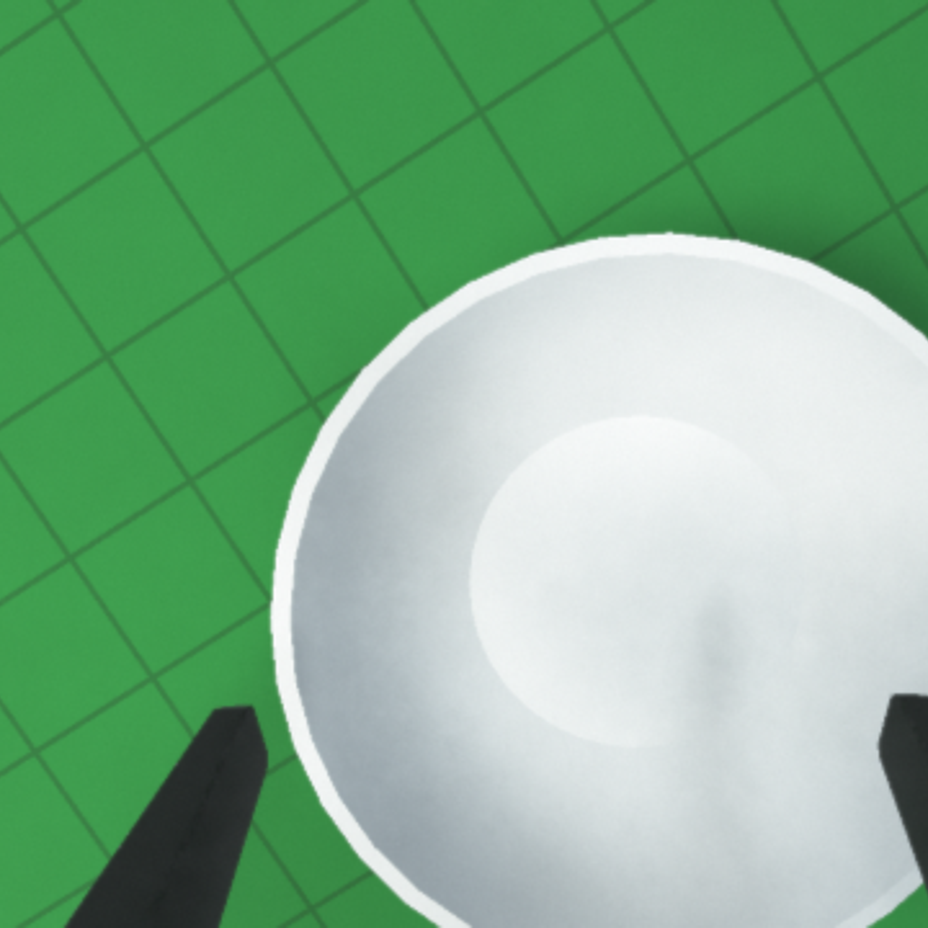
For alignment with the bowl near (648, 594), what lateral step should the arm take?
1.7 cm to the right
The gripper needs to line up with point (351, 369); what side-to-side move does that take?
4.3 cm to the left
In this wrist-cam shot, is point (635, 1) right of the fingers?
Yep
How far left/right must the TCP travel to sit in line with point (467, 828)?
1.8 cm to the left
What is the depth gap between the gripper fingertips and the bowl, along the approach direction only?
6.0 cm
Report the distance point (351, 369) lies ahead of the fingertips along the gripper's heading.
8.4 cm
